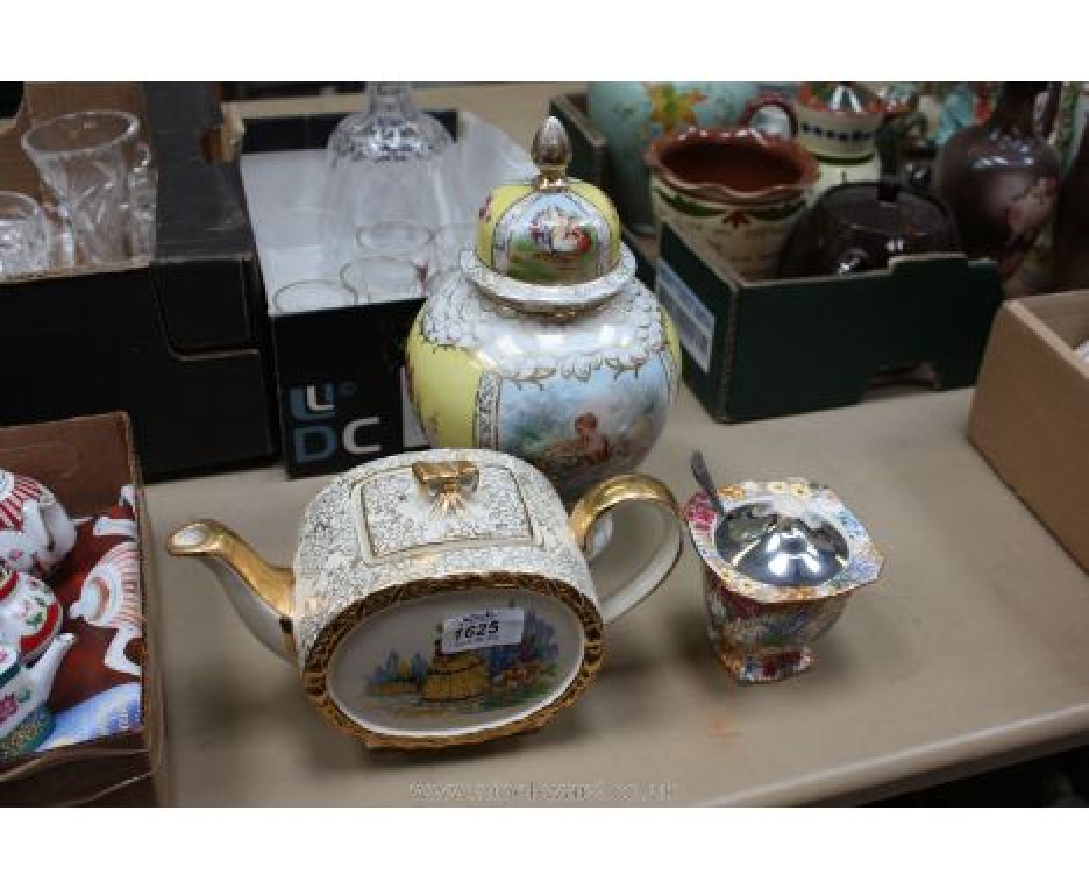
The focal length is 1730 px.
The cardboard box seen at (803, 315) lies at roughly 1.25 m from the camera.
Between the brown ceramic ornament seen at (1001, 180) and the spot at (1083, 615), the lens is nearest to the spot at (1083, 615).
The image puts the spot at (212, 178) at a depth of 1.24 m.
